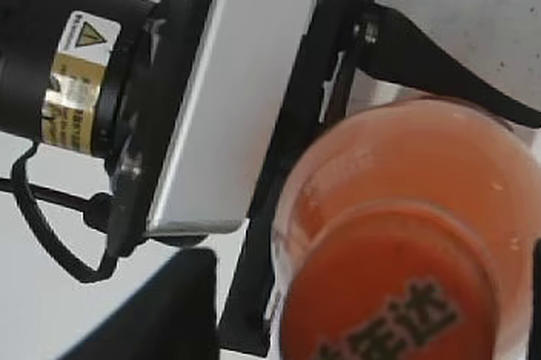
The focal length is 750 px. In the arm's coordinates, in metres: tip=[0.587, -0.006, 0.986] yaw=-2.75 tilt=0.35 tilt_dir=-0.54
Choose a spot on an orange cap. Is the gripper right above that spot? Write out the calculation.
Orange cap: at (388, 322)
Where the gripper would land: (375, 300)
Gap right in the picture ≈ 0.007 m
Gap up in the picture ≈ 0.008 m, after correcting for the viewing angle (in raw pixels, the point is below the landing spot)
Picture right, in the arm's axes = (cos(yaw), sin(yaw)) = (cos(-2.75), sin(-2.75)) = (-0.924, -0.382)
Picture up, in the arm's axes = (-sin(yaw), cos(yaw)) = (0.382, -0.924)
Move = gap right × picture right + gap up × picture up = 0.007 × (-0.924, -0.382) + 0.008 × (0.382, -0.924) = (-0.003, -0.010) m
New position = tip + move = (0.587, -0.006) + (-0.003, -0.010) = (0.584, -0.016) m
Length of the move = √((-0.003)² + (-0.010)²) = 0.010 m
Lined up (within 0.02 m)? 0.010 < 0.02, so yes
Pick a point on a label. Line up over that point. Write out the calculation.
Label: at (69, 96)
Where the gripper would land: (375, 300)
Gap right in the picture ≈ -0.110 m
Gap up in the picture ≈ 0.025 m
Picture right, in the arm's axes = (cos(yaw), sin(yaw)) = (cos(-2.75), sin(-2.75)) = (-0.924, -0.382)
Picture up, in the arm's axes = (-sin(yaw), cos(yaw)) = (0.382, -0.924)
Move = gap right × picture right + gap up × picture up = -0.110 × (-0.924, -0.382) + 0.025 × (0.382, -0.924) = (0.111, 0.019) m
New position = tip + move = (0.587, -0.006) + (0.111, 0.019) = (0.698, 0.013) m
Length of the move = √(0.111² + 0.019²) = 0.113 m
Already lined up (within 0.02 m)? 0.113 ≥ 0.02, so no
